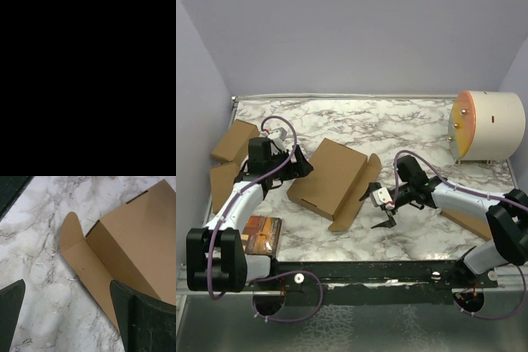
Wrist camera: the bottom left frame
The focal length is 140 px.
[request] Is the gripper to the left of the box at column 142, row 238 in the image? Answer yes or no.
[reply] Yes
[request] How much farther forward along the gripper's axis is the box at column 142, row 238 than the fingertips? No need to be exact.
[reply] 8 centimeters
